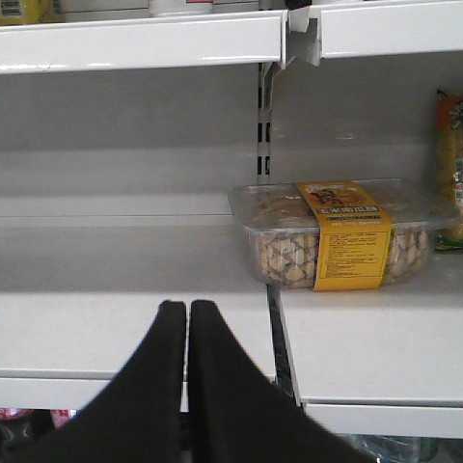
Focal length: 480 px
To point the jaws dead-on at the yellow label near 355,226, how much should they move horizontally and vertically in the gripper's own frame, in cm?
Go 17.5 cm right and 11.6 cm down.
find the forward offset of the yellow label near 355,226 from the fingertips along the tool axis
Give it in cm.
Roughly 35.8 cm.
